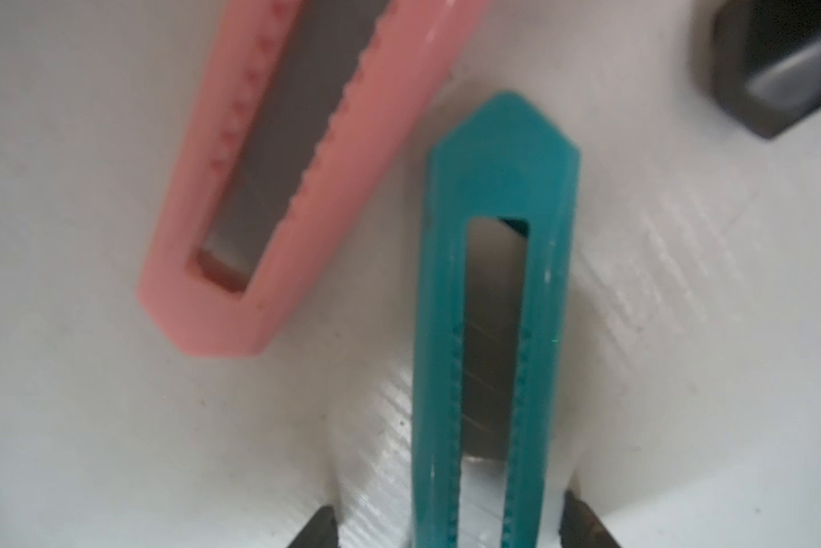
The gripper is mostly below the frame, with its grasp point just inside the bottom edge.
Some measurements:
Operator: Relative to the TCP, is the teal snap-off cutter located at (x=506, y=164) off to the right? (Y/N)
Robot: Y
